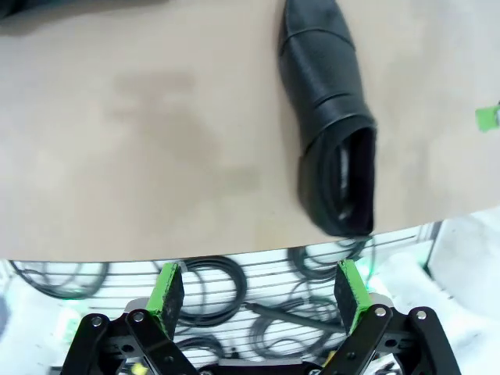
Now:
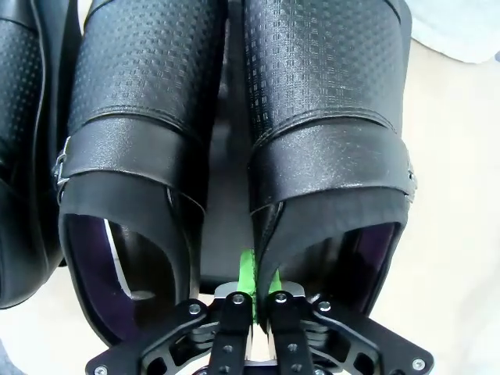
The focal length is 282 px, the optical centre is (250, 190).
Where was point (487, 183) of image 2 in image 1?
out of view
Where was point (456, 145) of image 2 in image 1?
out of view
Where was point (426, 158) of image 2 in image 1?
out of view
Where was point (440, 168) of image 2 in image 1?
out of view
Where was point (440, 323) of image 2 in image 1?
hidden
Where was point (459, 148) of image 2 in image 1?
out of view
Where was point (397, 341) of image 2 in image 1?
on the gripper
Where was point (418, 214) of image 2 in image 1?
out of view
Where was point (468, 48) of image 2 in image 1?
out of view
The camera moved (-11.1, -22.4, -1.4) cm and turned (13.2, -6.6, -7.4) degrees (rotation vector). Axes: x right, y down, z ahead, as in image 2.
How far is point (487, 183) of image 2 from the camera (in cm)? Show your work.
In image 1: out of view, so can't triangulate
Estimated depth: about 29.6 cm
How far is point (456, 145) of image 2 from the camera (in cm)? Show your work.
In image 1: out of view, so can't triangulate
Estimated depth: about 28.5 cm
